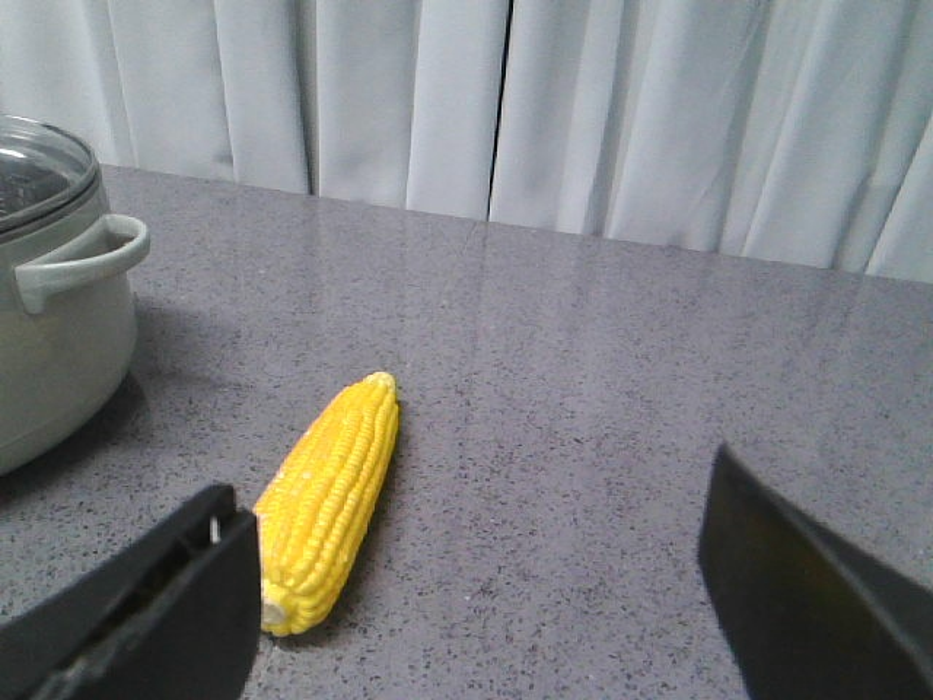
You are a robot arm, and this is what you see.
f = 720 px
What horizontal-and-vertical displacement aligns the gripper with the lid? [centimetres] -> 24.8 left, then 1.5 up
Align with the pot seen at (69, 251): left or right? -> left
Approach-axis distance from fingertips to the pot, please. [centimetres] Just the number. -> 23.8
Where does the corn sit laterally compared with the fingertips? [centimetres] -> 6.9 left
In the approach direction, what's the distance between the fingertips and the corn? [centimetres] Just the number. -> 17.2
